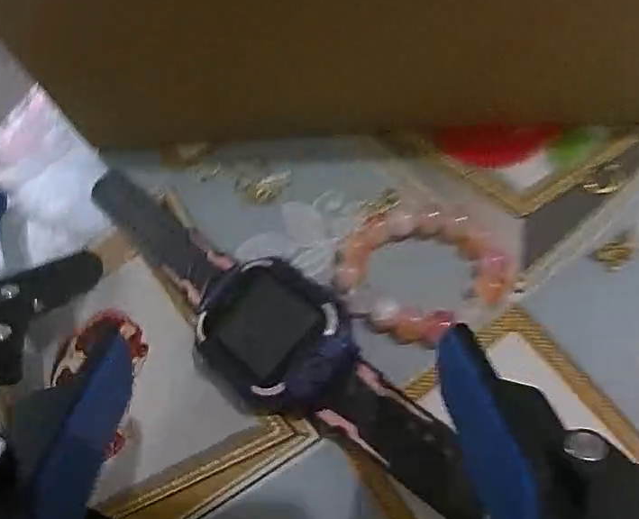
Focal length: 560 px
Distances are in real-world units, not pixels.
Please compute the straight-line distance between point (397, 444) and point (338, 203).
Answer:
7.6 cm
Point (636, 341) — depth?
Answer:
11.5 cm
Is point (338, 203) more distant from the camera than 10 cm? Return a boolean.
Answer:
true
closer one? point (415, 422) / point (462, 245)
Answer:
point (415, 422)
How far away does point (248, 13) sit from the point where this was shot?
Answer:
13.9 cm
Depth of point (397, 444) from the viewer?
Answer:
12.2 cm
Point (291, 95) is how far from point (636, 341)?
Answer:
12.2 cm
